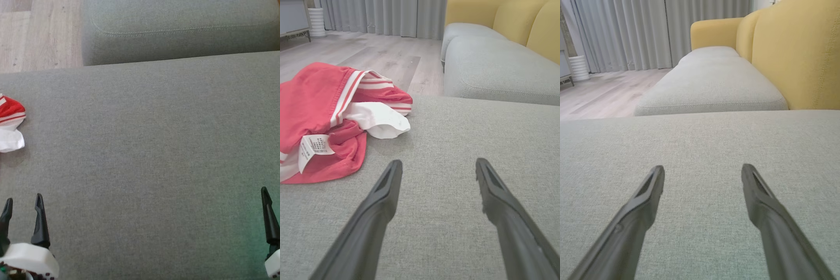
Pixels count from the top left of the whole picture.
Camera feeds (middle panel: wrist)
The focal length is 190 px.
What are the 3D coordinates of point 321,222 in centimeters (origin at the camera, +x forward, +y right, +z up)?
(18.3, -9.4, -7.8)

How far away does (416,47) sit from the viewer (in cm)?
278.6

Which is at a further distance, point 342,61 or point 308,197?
point 342,61

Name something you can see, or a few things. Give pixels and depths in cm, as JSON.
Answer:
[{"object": "garment", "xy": [298, 120], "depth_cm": 23.4}]

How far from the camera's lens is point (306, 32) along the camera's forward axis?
286.2 centimetres

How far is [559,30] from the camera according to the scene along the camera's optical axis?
1027 millimetres

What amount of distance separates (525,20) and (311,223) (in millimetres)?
1913

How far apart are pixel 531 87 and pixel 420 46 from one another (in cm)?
256.7

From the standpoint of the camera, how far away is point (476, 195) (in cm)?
20.2

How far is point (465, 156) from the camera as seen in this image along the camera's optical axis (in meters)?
0.25

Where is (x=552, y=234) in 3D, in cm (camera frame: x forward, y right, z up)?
(16.6, 12.8, -9.2)

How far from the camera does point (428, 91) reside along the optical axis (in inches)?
57.29

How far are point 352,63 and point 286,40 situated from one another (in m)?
1.53

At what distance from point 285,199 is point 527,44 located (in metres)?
1.76

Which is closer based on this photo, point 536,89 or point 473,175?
point 473,175

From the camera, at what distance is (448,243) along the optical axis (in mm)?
165

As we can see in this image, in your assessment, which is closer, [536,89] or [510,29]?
[536,89]

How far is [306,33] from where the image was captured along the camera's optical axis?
116.06 inches
